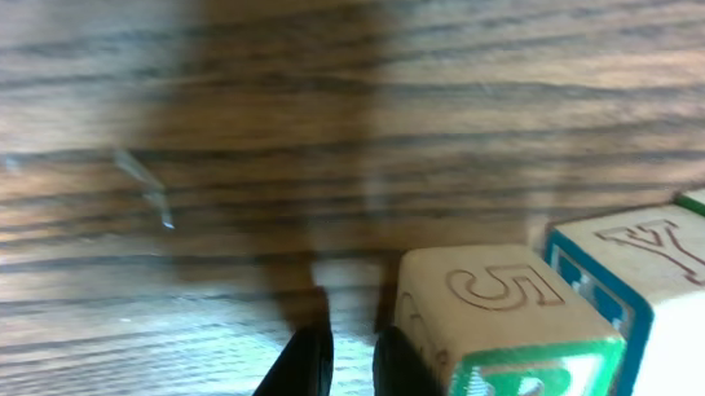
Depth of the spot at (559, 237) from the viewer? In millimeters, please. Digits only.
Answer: 93
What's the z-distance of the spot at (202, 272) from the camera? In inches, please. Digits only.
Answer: 3.4
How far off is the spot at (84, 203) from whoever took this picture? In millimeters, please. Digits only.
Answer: 76
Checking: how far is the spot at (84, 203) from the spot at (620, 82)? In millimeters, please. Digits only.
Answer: 105
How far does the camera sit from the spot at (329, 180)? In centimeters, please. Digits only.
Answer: 8.2
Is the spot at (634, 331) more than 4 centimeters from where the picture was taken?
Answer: Yes.
